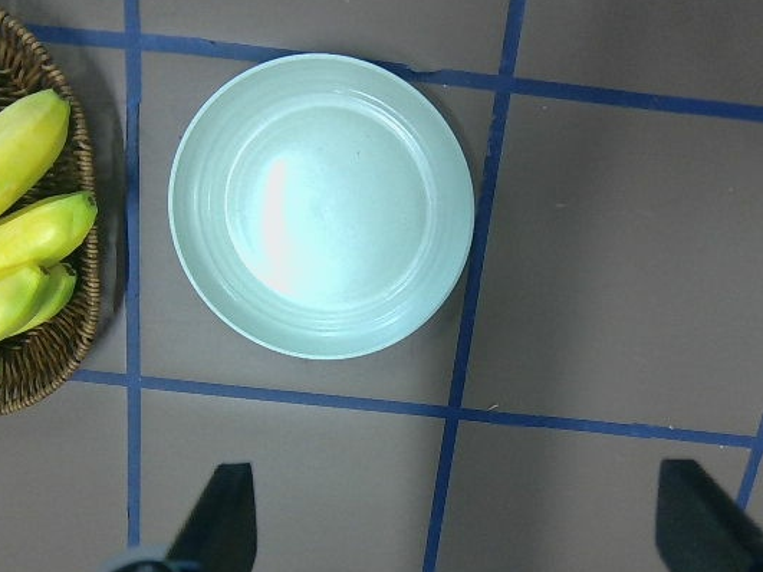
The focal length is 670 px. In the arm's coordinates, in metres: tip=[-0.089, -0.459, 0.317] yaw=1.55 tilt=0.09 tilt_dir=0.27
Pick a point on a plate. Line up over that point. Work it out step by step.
Plate: pixel (324, 201)
Going straight down, the gripper lands at: (421, 239)
Error right in the image: about -0.065 m
Error up in the image: about 0.026 m
Image right, in the arm's axes = (cos(yaw), sin(yaw)) = (cos(1.55), sin(1.55)) = (0.021, 1.000)
Image up, in the arm's axes = (-sin(yaw), cos(yaw)) = (-1.000, 0.021)
Move = error right * image right + error up * image up = -0.065 * (0.021, 1.000) + 0.026 * (-1.000, 0.021) = (-0.027, -0.064) m
Goal = tip + move = (-0.089, -0.459) + (-0.027, -0.064) = (-0.116, -0.523) m
Distance to move = sqrt((-0.027)^2 + (-0.064)^2) = 0.069 m
Lined up before moving (within 0.02 m)? 0.069 >= 0.02, so no
